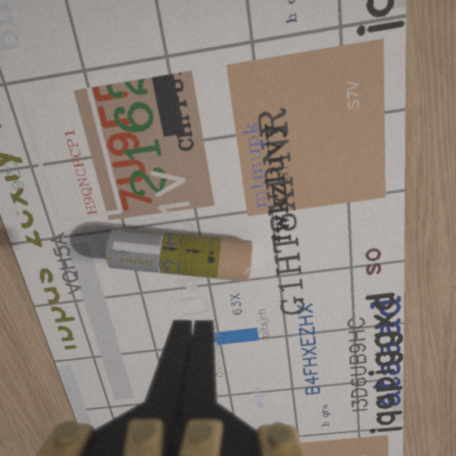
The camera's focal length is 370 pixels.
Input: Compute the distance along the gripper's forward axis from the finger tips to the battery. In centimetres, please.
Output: 6.5 cm
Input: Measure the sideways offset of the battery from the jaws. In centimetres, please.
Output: Left: 1.3 cm
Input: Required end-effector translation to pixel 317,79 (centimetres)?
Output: Right: 5.1 cm, up: 7.7 cm, forward: 8.4 cm
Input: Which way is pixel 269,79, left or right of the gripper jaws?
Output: Right
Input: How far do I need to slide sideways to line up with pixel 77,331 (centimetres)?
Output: Left: 7.8 cm
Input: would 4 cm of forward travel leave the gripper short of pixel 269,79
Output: Yes
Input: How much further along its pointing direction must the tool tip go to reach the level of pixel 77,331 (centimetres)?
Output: 8.7 cm
